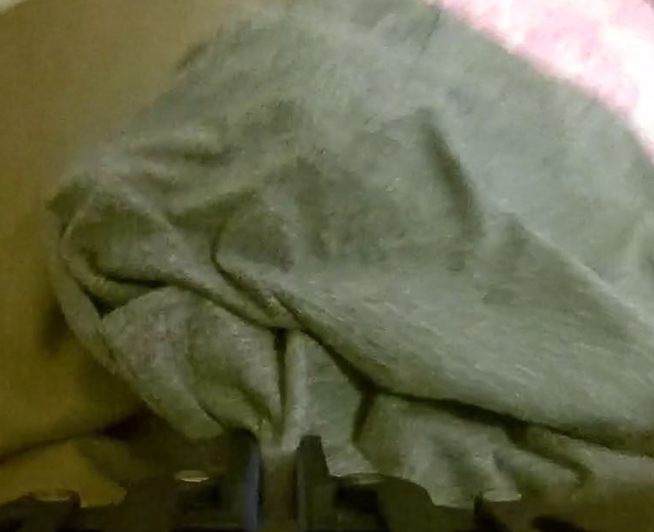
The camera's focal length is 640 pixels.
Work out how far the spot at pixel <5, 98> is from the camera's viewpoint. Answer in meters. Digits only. 0.198
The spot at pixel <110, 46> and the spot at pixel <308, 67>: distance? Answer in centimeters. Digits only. 7.3
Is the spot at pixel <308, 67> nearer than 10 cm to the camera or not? Nope
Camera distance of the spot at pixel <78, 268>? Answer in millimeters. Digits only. 175
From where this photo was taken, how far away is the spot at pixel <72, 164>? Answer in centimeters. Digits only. 18.7
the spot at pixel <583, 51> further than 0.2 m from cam Yep
